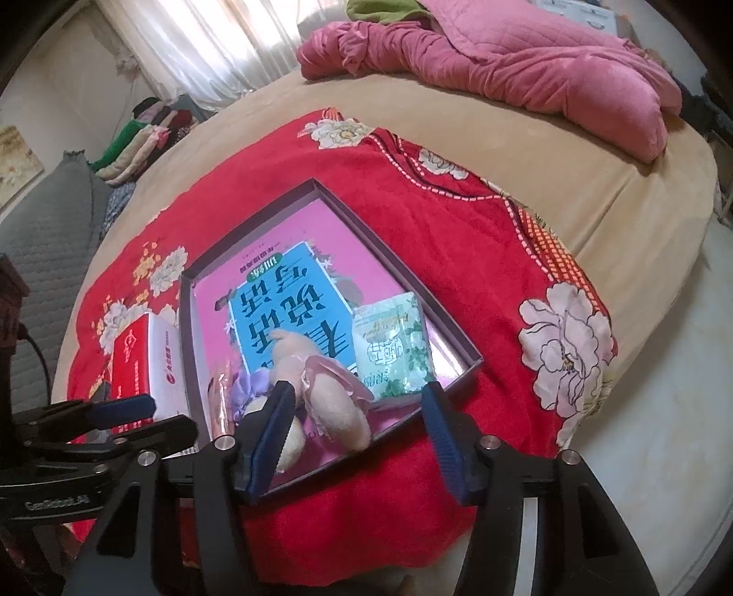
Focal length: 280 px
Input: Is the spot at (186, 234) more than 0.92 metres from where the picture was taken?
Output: no
